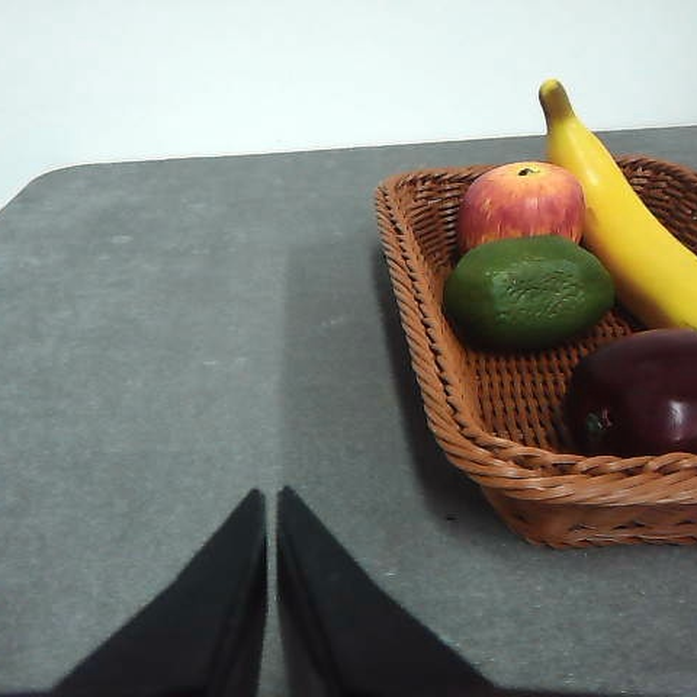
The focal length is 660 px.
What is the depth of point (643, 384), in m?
0.24
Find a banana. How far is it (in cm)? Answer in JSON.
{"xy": [665, 283], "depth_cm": 32.4}
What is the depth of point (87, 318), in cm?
42.9
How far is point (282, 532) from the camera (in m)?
0.10
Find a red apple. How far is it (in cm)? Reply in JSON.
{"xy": [520, 199], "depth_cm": 36.0}
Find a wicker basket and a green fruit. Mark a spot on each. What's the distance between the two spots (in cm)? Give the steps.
Wicker basket: pixel (491, 402), depth ≈ 31.1 cm
Green fruit: pixel (524, 291), depth ≈ 31.5 cm
Offset across the image ≈ 5.6 cm
Depth offset = 31.5 - 31.1 = 0.4 cm
Distance = sqrt(offset across the image^2 + depth offset^2) = sqrt(5.6^2 + 0.4^2) = 5.6 cm
